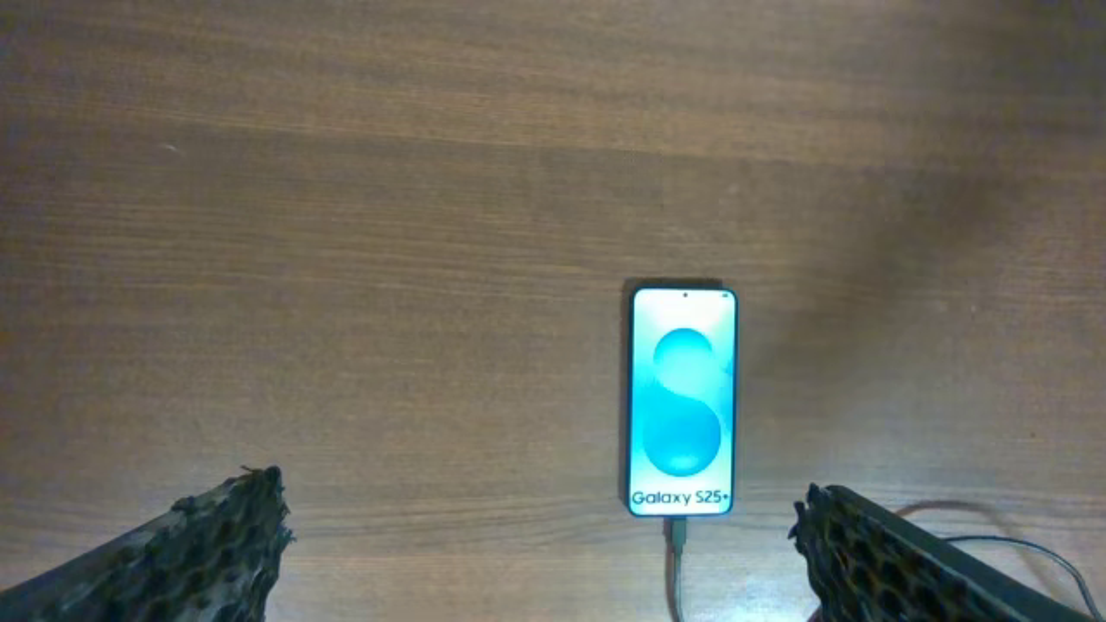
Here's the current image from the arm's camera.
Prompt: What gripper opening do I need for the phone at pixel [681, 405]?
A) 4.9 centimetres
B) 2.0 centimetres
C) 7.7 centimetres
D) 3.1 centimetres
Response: C

